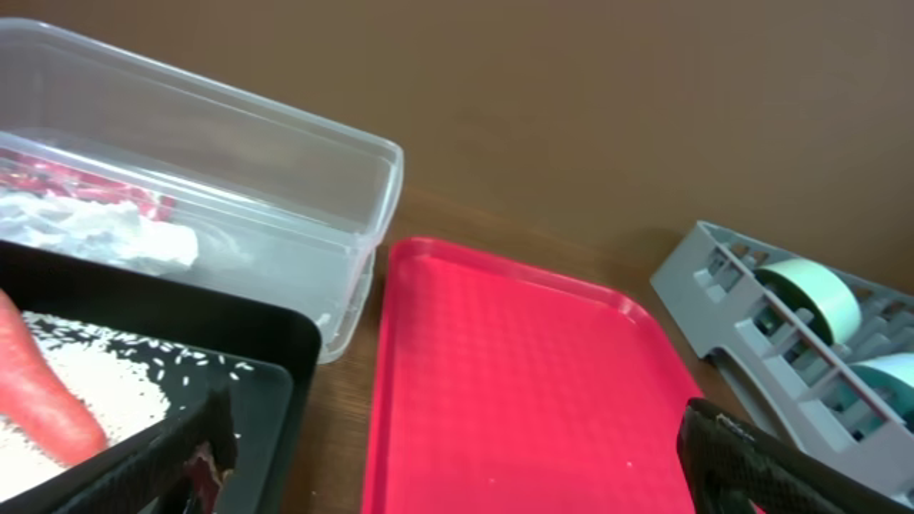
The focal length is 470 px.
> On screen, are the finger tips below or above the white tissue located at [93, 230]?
below
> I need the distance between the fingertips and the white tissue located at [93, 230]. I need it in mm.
315 millimetres
